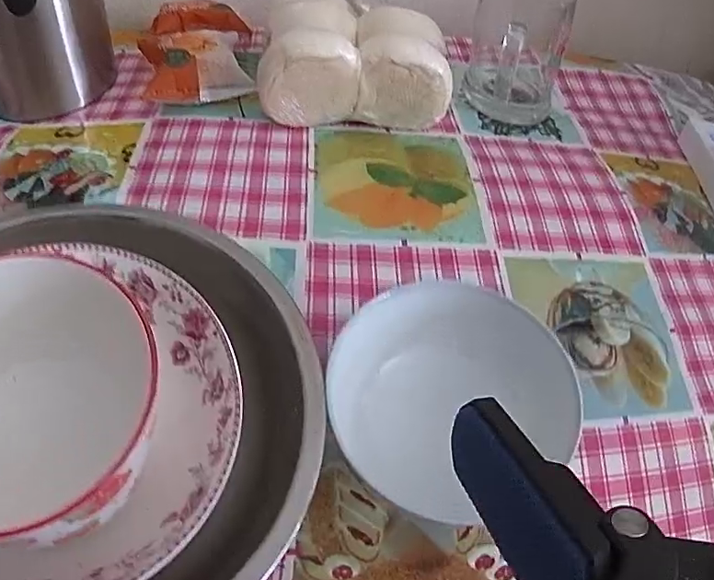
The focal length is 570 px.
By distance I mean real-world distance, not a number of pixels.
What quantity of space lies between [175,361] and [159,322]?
0.069ft

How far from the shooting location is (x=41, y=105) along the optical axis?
397 mm

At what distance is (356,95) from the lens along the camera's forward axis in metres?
0.403

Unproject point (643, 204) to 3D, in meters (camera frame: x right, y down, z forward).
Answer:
(0.235, -0.061, 0.410)

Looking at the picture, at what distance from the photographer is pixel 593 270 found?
0.361 m

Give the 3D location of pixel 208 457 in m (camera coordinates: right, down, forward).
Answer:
(-0.055, 0.066, 0.208)

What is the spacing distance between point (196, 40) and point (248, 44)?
0.061 metres

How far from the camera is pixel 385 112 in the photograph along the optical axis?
416 millimetres

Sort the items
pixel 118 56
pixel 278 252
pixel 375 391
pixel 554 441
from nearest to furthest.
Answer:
pixel 554 441, pixel 375 391, pixel 278 252, pixel 118 56

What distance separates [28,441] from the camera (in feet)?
0.681

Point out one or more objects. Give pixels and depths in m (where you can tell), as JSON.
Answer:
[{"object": "floral plate", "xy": [199, 373], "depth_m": 0.235}, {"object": "steel basin", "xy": [270, 345], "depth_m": 0.232}, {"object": "pale blue bowl", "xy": [447, 392], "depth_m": 0.265}, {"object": "orange packet", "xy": [199, 51], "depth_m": 0.407}, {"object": "red-rimmed bowl", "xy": [4, 392], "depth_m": 0.213}, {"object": "glass mug", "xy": [514, 51]}]

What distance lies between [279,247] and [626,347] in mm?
228

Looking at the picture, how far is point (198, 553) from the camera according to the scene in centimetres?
17.3

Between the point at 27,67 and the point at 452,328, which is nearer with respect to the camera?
the point at 452,328

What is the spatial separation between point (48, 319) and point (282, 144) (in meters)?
0.240

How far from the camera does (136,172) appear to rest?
37.1 cm

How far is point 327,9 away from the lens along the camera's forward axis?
410mm
